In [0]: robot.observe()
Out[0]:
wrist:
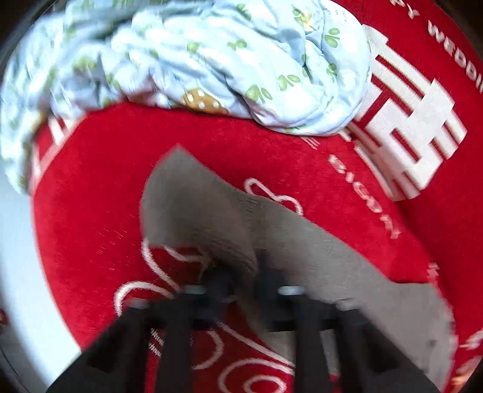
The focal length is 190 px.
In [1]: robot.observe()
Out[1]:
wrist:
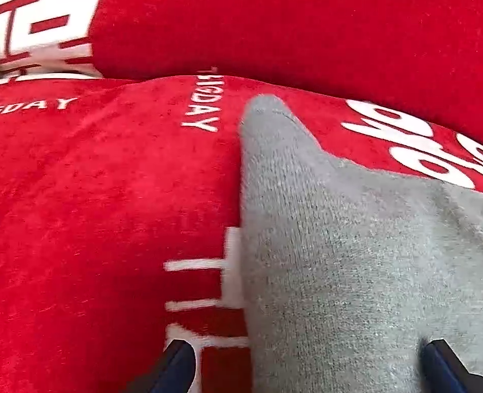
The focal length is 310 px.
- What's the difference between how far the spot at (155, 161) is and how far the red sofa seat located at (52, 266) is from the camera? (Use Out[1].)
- My estimate is 78 millimeters.
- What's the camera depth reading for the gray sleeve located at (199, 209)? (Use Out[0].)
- That's 115 millimeters.
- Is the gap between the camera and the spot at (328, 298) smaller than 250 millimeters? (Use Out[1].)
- Yes.
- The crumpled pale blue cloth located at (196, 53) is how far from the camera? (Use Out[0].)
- About 124 millimeters.
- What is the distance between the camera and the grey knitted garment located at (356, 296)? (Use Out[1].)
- 114 millimeters or so.
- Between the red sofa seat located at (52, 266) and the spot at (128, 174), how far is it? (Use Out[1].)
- ~91 millimeters
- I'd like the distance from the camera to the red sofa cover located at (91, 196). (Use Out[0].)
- Close to 98 millimeters.
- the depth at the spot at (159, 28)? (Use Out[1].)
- Close to 383 millimeters.
